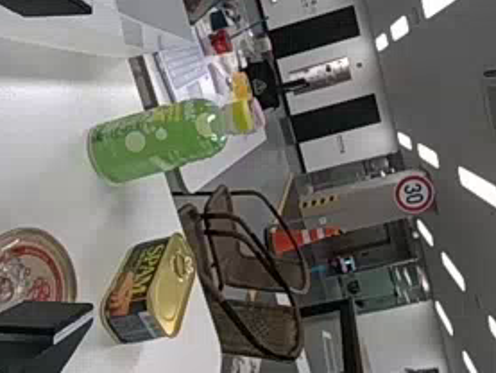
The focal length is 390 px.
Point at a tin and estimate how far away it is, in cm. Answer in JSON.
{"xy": [149, 291], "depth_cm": 32.6}
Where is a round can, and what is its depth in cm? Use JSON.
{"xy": [29, 268], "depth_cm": 23.6}
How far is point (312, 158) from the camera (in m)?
8.129
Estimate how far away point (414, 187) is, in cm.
436.5
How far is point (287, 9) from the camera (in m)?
7.818
